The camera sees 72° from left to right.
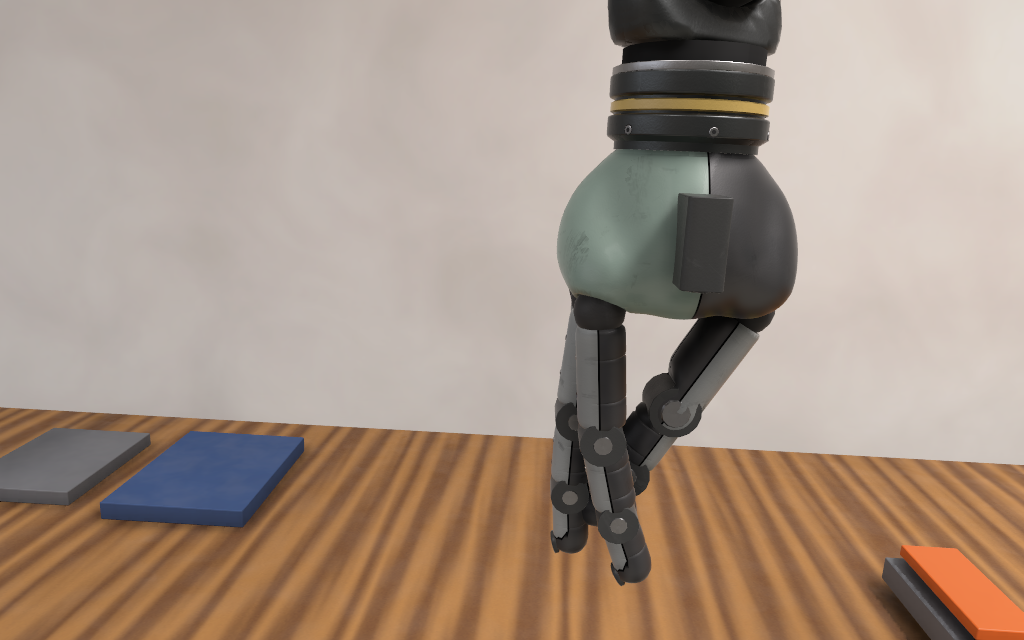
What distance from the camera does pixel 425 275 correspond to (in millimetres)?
1628

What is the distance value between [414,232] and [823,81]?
936mm

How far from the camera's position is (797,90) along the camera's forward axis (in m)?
1.503

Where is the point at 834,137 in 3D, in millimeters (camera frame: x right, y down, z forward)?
(692, -391, 1522)

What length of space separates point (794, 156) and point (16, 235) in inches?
69.75

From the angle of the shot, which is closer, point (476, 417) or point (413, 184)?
point (413, 184)

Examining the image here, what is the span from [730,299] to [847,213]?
1.479 meters

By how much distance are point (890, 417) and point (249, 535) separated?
1425 millimetres

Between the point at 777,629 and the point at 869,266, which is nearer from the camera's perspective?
the point at 777,629

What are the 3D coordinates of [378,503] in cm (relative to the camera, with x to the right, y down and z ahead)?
(-19.9, 27.4, 106.0)

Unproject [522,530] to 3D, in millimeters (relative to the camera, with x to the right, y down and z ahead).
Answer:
(15, 297, 1002)

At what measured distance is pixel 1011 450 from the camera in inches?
65.55

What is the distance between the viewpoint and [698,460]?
1.262m

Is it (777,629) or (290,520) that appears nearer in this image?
(777,629)

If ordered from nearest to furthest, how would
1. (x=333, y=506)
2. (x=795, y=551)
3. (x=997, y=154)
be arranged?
(x=795, y=551)
(x=333, y=506)
(x=997, y=154)

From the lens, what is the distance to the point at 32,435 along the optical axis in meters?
1.244

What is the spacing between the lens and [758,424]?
1.677 metres

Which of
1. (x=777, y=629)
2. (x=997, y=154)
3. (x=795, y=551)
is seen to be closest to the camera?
(x=777, y=629)

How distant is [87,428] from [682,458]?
1074 millimetres

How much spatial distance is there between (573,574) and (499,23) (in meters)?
1.126

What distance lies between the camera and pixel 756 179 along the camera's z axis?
10.02 inches

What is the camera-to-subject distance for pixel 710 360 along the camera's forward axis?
0.913 feet

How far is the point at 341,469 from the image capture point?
1.166 metres
